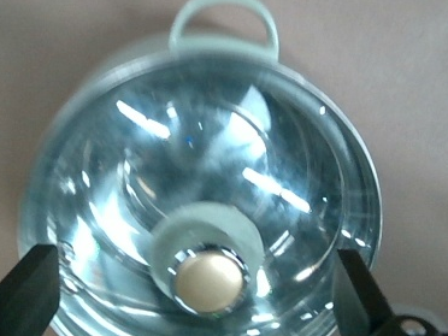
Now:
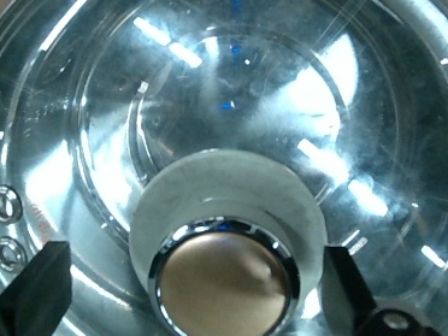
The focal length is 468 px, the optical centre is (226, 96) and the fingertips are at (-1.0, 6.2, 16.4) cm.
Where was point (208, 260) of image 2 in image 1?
[198, 269]
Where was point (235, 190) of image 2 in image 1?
[205, 228]
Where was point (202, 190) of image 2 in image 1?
[187, 231]
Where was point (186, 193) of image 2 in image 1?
[180, 233]
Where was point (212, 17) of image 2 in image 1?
[170, 96]
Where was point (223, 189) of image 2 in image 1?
[199, 229]
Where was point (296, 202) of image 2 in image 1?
[240, 229]
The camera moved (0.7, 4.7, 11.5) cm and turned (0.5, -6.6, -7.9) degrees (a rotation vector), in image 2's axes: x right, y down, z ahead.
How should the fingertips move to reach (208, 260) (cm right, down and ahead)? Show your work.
Same point in image 1: (198, 269)
Lens distortion: small, but the point shifts too little to triangulate reliably
Depth ≈ 13.9 cm
Right of the camera = (x - centre x) · depth / focal length = (208 - 226) · 13.9 / 468 = -0.5 cm
Down from the camera = (y - centre y) · depth / focal length = (260 - 96) · 13.9 / 468 = 4.9 cm
Offset = (right, down, depth) - fingertips = (-0.5, 4.9, 13.9) - (-1.0, 6.2, 16.4) = (0.5, -1.3, -2.5) cm
Between the fingers? maybe
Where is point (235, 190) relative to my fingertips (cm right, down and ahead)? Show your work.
Same point in image 1: (205, 228)
Lens distortion: small
With the camera's turn undone = (205, 228) rotated by (-0.5, 6.6, 7.9) degrees = (241, 232)
Disparity in y = 232 - 190 = 42 px
Pixels from centre = 232 - 96 = 136 px
Depth = (focal length · move down - pixels from centre · move ahead) / disparity = (468 · 4.7 - 136 · 11.5) / 42 = (2199.6 - 1564) / 42 = 635.6 / 42 = 15.1 cm
Right of the camera = (x - centre x) · depth / focal length = (235 - 226) · 15.1 / 468 = 0.3 cm
Down from the camera = (y - centre y) · depth / focal length = (190 - 96) · 15.1 / 468 = 3.0 cm
Offset = (right, down, depth) - fingertips = (0.3, 3.0, 15.1) - (-1.0, 6.2, 16.4) = (1.3, -3.2, -1.3) cm
Between the fingers? no
